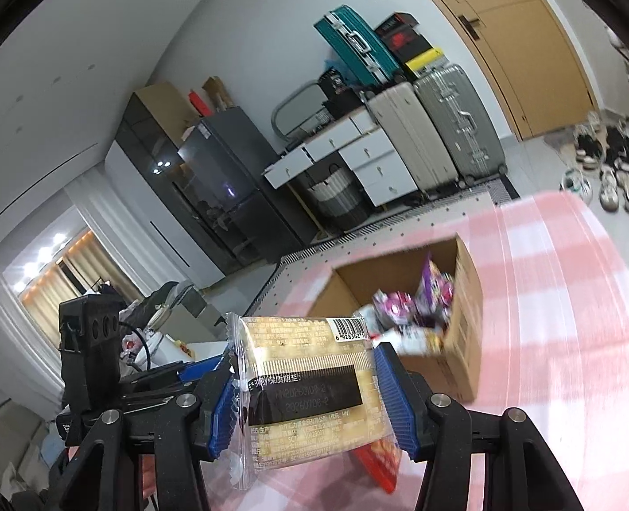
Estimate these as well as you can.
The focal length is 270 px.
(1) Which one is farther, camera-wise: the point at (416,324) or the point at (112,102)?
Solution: The point at (112,102).
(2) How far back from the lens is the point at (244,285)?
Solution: Depth: 260 cm.
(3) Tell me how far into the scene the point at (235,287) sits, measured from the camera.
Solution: It's about 274 cm away.
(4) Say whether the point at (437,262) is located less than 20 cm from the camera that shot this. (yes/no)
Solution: no
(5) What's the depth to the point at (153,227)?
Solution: The point at (153,227) sits about 298 cm away.
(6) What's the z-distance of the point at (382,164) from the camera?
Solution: 165 cm from the camera.
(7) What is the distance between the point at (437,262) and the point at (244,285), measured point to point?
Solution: Around 247 cm.
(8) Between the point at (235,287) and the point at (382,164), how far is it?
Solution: Straight line: 190 cm.
